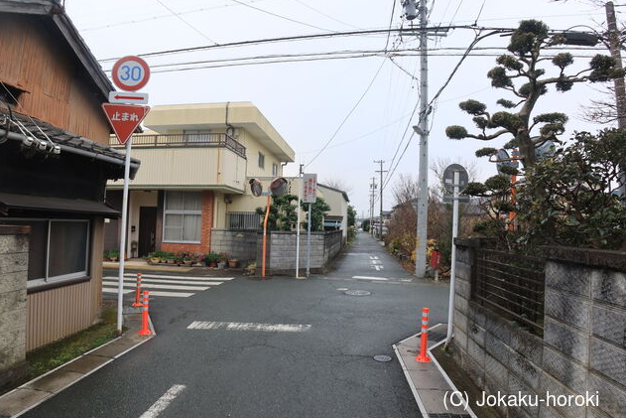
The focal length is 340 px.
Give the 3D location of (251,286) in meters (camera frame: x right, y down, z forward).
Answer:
(-2.04, 2.56, 11.32)

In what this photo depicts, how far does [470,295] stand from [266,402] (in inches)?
125

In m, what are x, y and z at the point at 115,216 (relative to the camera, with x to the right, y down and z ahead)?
(-4.00, 0.16, 6.91)

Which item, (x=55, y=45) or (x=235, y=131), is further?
(x=235, y=131)

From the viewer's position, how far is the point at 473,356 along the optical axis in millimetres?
4625

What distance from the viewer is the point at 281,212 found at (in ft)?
50.5

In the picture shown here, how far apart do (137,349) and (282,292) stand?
5270 millimetres

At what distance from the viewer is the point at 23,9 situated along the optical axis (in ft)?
18.1

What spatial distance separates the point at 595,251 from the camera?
2.53 metres

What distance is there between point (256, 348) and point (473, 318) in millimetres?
3426

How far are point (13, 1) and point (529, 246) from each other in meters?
8.62

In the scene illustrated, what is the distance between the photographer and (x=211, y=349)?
221 inches

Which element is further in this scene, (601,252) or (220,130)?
(220,130)

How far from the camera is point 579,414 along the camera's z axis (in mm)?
2617

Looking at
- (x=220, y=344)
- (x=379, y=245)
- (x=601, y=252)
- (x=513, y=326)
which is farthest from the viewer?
(x=379, y=245)

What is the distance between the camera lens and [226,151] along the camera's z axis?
1559 centimetres

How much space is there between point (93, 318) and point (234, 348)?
11.0ft

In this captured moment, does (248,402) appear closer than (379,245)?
Yes

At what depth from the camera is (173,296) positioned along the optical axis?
379 inches

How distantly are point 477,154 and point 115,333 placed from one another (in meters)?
8.51

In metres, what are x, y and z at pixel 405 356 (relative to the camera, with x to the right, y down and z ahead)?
(1.48, 2.37, 5.48)

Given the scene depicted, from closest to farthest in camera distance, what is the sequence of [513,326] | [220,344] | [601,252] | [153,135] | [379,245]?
[601,252]
[513,326]
[220,344]
[153,135]
[379,245]

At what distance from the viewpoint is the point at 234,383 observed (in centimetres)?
443
